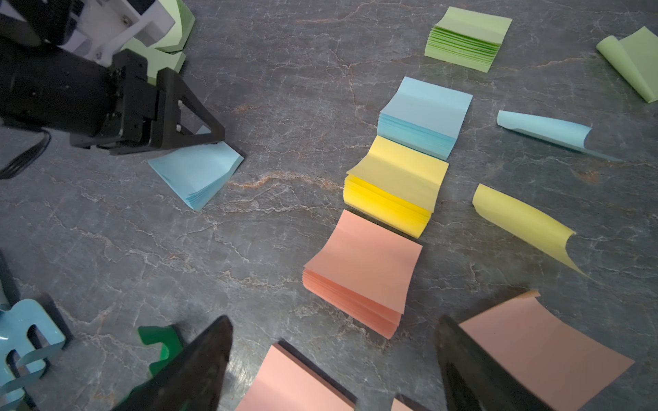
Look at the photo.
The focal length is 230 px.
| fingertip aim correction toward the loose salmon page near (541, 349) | 15.2 cm right; 7.7 cm down |
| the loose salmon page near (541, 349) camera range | 16.7 cm |
